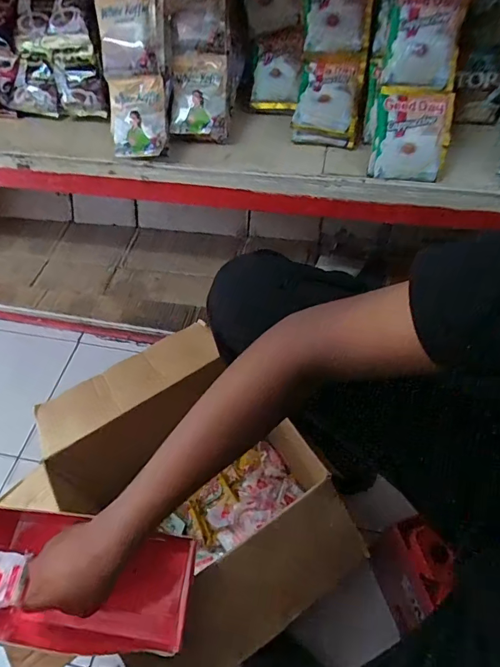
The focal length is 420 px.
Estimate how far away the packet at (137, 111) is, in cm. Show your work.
Opposite edges: (137, 76), (137, 158)
True span ≈ 11.8 cm
Span in pixels = 158 − 76 = 82 px
Depth = focal length × true span / span in pixels = 420 × 11.8 / 82 = 60.4 cm
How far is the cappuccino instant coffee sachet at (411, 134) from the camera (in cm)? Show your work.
Opposite edges: (416, 88), (406, 181)
True span ≈ 12.2 cm
Span in pixels = √((416 − 406)² + (181 − 88)²) = 94 px
Depth = focal length × true span / span in pixels = 420 × 12.2 / 94 = 54.5 cm
